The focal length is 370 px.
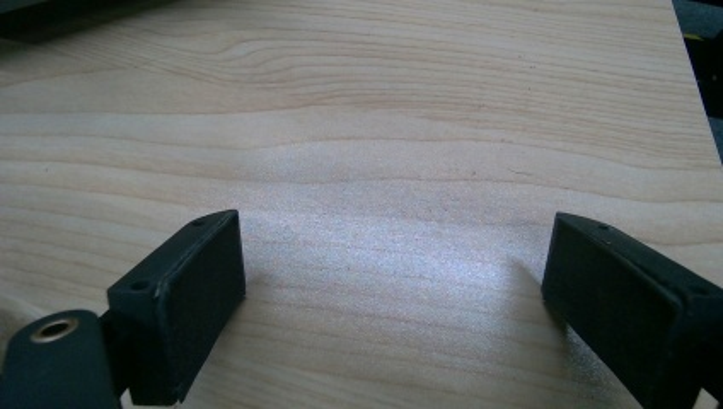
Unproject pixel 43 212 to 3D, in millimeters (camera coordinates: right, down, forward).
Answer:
(-97, 2, 112)

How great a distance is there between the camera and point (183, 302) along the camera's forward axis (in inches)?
2.53

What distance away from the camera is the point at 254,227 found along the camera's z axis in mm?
111

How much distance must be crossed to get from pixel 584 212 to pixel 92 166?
0.157 metres

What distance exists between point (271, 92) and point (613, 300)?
0.392ft

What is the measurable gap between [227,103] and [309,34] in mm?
46

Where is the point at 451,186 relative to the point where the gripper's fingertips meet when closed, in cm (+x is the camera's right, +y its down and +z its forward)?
(2.0, -1.4, 0.5)

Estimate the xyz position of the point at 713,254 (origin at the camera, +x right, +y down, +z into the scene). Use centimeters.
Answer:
(10.3, 1.4, 10.7)

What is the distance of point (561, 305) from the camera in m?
0.086

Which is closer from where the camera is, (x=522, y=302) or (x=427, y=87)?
(x=522, y=302)

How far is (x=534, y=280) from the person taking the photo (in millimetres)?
104

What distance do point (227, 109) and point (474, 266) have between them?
9.9 cm

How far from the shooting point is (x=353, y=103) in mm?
133

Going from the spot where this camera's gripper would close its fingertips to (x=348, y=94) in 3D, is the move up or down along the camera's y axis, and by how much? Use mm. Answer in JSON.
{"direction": "up", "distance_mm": 49}

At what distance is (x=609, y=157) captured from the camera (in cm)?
12.3

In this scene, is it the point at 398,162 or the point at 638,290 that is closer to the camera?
the point at 638,290

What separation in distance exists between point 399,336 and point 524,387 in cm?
3.3

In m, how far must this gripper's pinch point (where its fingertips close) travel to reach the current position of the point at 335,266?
0.020

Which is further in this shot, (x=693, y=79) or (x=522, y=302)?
(x=693, y=79)

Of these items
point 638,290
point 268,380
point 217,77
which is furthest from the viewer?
point 217,77

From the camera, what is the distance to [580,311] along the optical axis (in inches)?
3.07

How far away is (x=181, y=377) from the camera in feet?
0.211

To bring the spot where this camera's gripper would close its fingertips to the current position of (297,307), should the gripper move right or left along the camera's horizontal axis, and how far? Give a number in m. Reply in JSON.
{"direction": "left", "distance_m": 0.026}

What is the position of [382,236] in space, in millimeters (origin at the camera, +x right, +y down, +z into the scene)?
(7, 9, 110)

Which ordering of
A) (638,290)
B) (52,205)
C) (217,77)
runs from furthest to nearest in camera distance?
(217,77)
(52,205)
(638,290)

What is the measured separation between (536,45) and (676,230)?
8.5 cm

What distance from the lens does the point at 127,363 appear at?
0.061 meters
